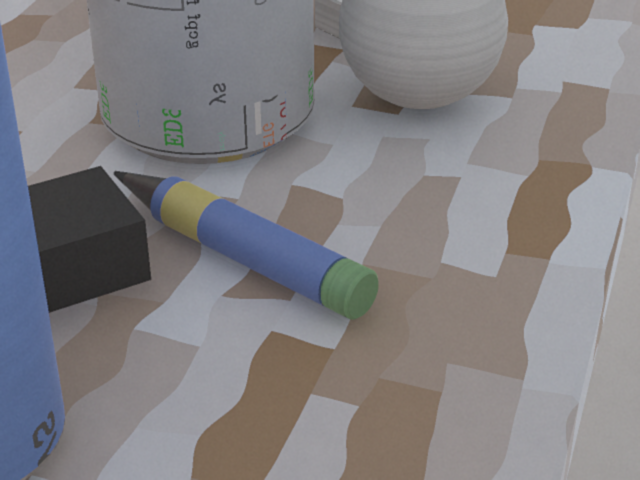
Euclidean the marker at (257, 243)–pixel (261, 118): 6.9 centimeters
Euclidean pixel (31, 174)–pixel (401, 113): 13.7 centimeters
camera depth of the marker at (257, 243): 37.3 centimeters
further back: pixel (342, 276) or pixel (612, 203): pixel (612, 203)
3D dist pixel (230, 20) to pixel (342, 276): 9.9 centimeters
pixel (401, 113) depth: 46.6 centimeters
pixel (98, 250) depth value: 36.6 centimeters
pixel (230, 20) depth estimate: 40.2 centimeters
